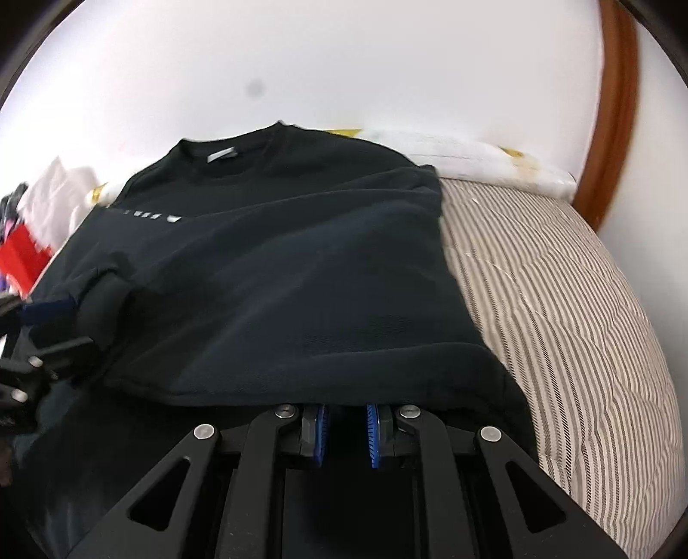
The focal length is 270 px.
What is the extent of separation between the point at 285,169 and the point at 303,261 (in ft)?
0.569

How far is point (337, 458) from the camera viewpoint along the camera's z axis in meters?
0.108

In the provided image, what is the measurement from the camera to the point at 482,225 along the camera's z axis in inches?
9.18

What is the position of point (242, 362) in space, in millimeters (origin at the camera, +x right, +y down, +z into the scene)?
(-50, 32, 118)

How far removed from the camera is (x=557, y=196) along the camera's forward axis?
0.286 m

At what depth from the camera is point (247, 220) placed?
0.583 feet

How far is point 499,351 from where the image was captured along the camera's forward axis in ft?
0.468

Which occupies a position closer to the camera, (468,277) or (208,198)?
(468,277)

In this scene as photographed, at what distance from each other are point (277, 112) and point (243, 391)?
35.6 centimetres

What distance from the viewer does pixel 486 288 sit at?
177 millimetres

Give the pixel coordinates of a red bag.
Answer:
(21, 254)

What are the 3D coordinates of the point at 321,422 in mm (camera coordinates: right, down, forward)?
(-9, 44, 85)

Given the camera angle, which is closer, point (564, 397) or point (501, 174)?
point (564, 397)

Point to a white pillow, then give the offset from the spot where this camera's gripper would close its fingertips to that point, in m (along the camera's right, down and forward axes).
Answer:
[473,155], offset (0.160, -0.216, 0.156)

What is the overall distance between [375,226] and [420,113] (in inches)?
9.73

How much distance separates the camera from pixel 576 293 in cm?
17.2

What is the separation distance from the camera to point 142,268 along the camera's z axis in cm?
17.7

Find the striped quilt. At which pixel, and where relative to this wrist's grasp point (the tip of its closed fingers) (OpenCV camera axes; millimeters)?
(559, 301), offset (169, -31, 38)

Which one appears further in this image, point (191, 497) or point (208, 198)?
point (208, 198)

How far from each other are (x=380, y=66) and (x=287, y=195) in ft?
0.720
